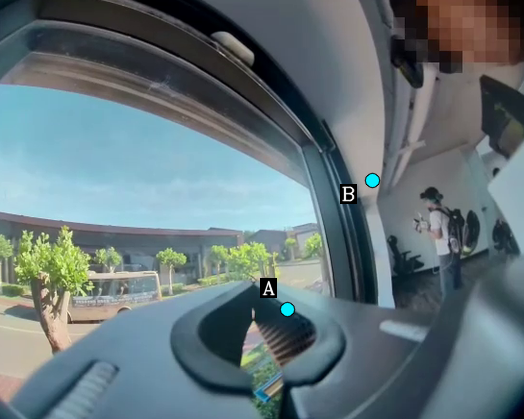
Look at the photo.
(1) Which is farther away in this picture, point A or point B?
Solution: point B
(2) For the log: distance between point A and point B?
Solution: 128.2 cm
